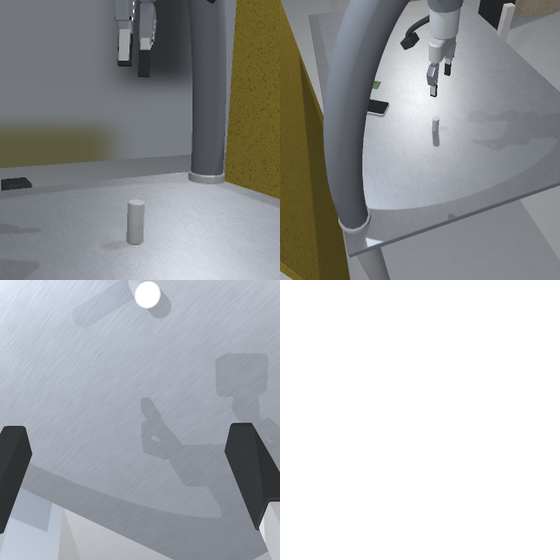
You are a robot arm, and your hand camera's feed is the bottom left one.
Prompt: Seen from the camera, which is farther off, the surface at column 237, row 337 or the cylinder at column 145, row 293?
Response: the surface at column 237, row 337

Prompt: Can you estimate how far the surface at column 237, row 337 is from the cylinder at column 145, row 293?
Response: approx. 15.5 cm

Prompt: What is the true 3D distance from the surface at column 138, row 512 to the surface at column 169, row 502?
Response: approx. 5.9 cm

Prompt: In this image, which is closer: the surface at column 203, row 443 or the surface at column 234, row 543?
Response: the surface at column 203, row 443

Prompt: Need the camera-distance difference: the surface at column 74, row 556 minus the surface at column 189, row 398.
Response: approx. 165.2 cm

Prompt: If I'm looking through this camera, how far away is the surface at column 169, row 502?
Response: approx. 54.8 cm

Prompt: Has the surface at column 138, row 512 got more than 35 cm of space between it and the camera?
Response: yes

